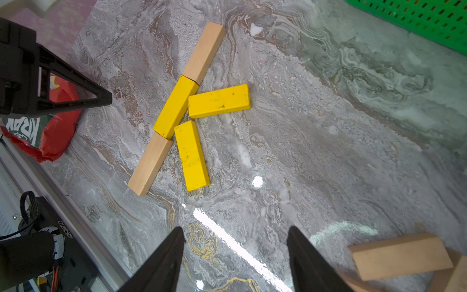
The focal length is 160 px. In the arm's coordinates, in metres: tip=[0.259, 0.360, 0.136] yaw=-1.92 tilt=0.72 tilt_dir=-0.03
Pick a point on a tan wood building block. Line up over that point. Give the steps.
Tan wood building block: at (412, 253)
Where the gripper would land: (259, 206)
Offset right in the image ≈ 0.143 m
Offset up in the image ≈ -0.032 m
Image right, in the arm's axes = (cos(yaw), sin(yaw)) = (cos(-1.92), sin(-1.92)) = (-0.342, -0.940)
Image up, in the arm's axes = (-sin(yaw), cos(yaw)) = (0.940, -0.342)
Move = offset right × image right + offset up × image up = 0.143 × (-0.342, -0.940) + (-0.032) × (0.940, -0.342) = (-0.079, -0.123) m
New position = tip + move = (0.259, 0.360) + (-0.079, -0.123) = (0.180, 0.237) m
Distance to move = √((-0.079)² + (-0.123)²) = 0.146 m
Already lined up (within 0.02 m)? 0.146 ≥ 0.02, so no
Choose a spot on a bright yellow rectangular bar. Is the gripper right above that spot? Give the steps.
Bright yellow rectangular bar: at (229, 99)
Where the gripper would land: (259, 206)
Offset right in the image ≈ -0.036 m
Offset up in the image ≈ 0.131 m
Image right, in the arm's axes = (cos(yaw), sin(yaw)) = (cos(-1.92), sin(-1.92)) = (-0.342, -0.940)
Image up, in the arm's axes = (-sin(yaw), cos(yaw)) = (0.940, -0.342)
Move = offset right × image right + offset up × image up = -0.036 × (-0.342, -0.940) + 0.131 × (0.940, -0.342) = (0.135, -0.011) m
New position = tip + move = (0.259, 0.360) + (0.135, -0.011) = (0.394, 0.349) m
Distance to move = √(0.135² + (-0.011)²) = 0.135 m
Lined up (within 0.02 m)? 0.135 ≥ 0.02, so no
